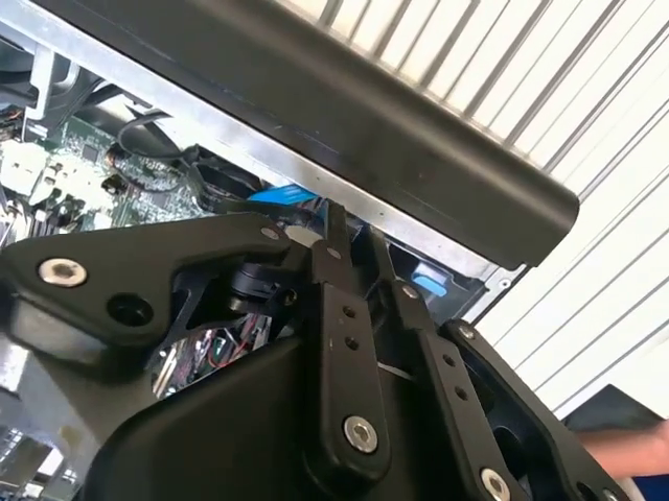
Find out if point (x=554, y=110) is farther than 0.13 m from the camera
(yes/no) yes
Is the camera more than 0.3 m away from point (x=591, y=416)? (yes/no) yes
Estimate the true distance between point (x=371, y=479) and point (x=99, y=412). Use metres. Round it. roughly 0.04 m
Distance from point (x=123, y=324) to point (x=554, y=110)? Use metres. Round it. roughly 0.31 m
How far away from the viewer does point (x=371, y=479) sit? Use metres. Round it. roughly 0.06 m
